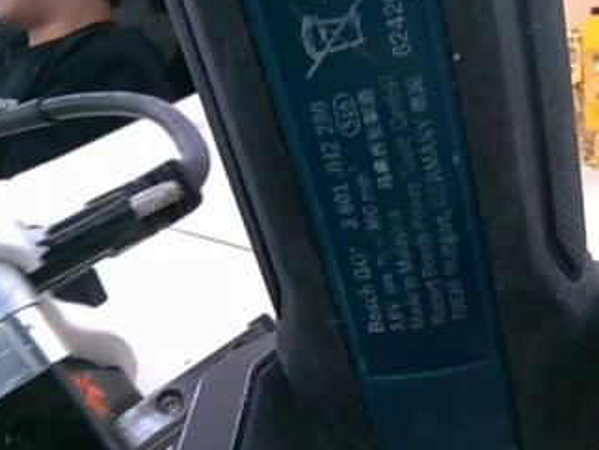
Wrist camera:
**Question:** Can you tell if the spot at pixel (462, 387) is more than 4 centimetres away from the camera?
**Answer:** yes

**Question:** Camera distance of the spot at pixel (469, 56)? Round it.
**Answer:** 6 centimetres from the camera.

**Question:** Checking: how far is the spot at pixel (417, 149) from my camera right now? Round it.
**Answer:** 6 centimetres, roughly.

**Question:** Say the depth of the spot at pixel (451, 344). Round it.
**Answer:** The spot at pixel (451, 344) sits about 7 centimetres away.

**Question:** Can you tell how far the spot at pixel (484, 363) is from the camera? Round it.
**Answer:** About 7 centimetres from the camera.

**Question:** how far the spot at pixel (484, 363) from the spot at pixel (469, 56)
Round it.
**Answer:** Just about 3 centimetres.

